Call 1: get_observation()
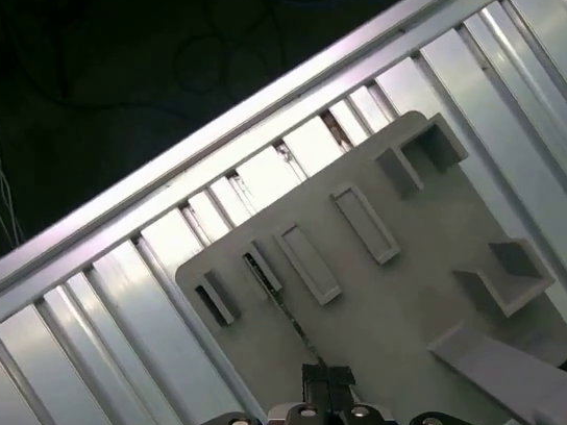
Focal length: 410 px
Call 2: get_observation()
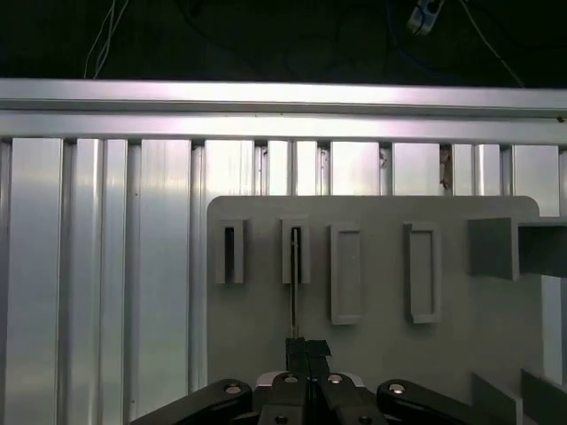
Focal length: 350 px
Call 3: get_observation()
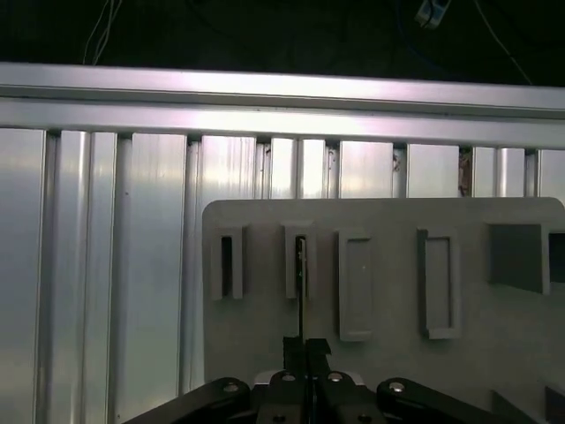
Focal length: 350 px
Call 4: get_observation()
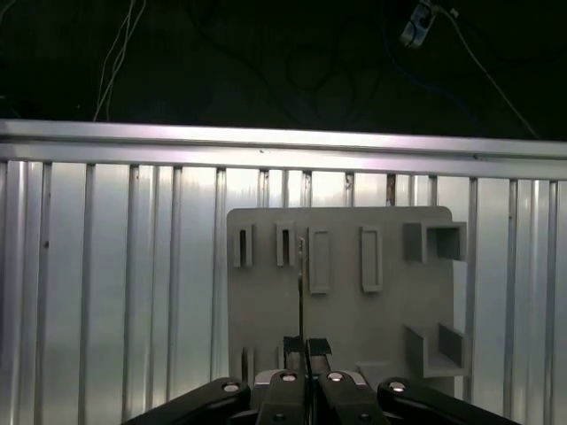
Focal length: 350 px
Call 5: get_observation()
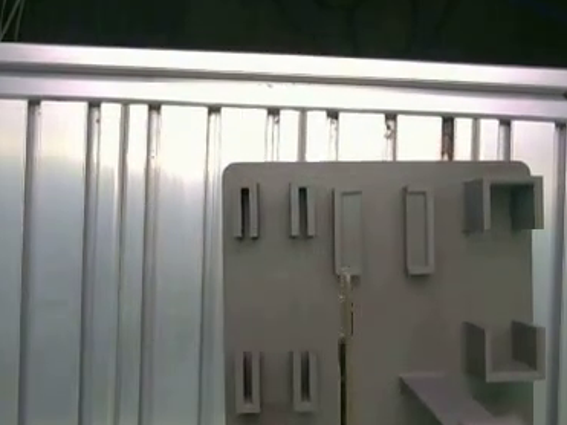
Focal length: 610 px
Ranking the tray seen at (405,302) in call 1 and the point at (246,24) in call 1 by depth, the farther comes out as the point at (246,24) in call 1.
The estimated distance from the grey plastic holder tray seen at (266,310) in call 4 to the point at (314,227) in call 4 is 8.7 centimeters.
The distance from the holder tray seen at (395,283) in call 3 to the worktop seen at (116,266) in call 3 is 15.8 centimeters.
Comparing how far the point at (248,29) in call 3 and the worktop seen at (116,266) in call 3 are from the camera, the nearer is the worktop seen at (116,266) in call 3.
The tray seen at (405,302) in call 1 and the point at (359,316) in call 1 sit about 3.4 centimeters from each other.
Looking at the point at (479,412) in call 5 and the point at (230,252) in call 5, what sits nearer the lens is the point at (479,412) in call 5.
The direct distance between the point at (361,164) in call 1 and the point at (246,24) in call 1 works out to 100.6 centimeters.
